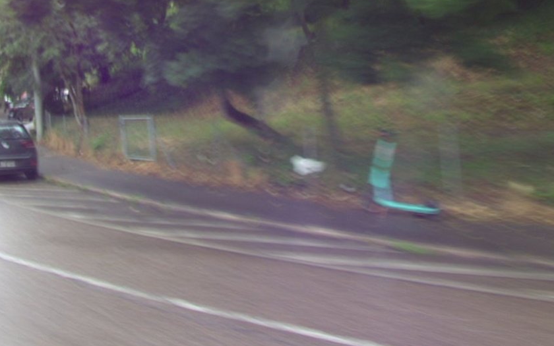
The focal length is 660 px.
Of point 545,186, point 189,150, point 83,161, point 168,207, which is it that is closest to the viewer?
point 545,186

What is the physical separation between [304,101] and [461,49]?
12.5 meters

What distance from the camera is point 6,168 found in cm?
1430

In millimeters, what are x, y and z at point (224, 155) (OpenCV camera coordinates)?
(-1182, -359, 14594)

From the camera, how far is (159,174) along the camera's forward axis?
578 inches

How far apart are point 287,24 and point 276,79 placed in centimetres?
96

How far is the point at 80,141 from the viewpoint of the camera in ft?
65.9

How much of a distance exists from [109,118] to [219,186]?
14.5 m

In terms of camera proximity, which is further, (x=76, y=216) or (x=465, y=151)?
(x=465, y=151)

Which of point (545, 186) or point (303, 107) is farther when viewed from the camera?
point (303, 107)

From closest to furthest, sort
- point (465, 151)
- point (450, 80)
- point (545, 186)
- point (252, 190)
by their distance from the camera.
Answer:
point (545, 186) < point (252, 190) < point (465, 151) < point (450, 80)

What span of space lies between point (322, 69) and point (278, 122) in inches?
335

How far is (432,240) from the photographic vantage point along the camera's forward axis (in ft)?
30.1

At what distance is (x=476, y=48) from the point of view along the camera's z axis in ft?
30.3

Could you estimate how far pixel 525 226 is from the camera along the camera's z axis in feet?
30.2

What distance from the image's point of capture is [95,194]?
43.2ft

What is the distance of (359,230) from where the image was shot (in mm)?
9774

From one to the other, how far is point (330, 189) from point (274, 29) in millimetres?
2809

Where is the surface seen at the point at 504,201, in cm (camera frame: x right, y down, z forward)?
(296, 35, 966)

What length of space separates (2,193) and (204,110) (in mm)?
11037

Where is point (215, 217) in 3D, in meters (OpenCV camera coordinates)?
(-1.01, 0.70, 10.68)

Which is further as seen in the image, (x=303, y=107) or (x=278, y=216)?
(x=303, y=107)

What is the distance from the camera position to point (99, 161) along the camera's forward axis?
17180 mm
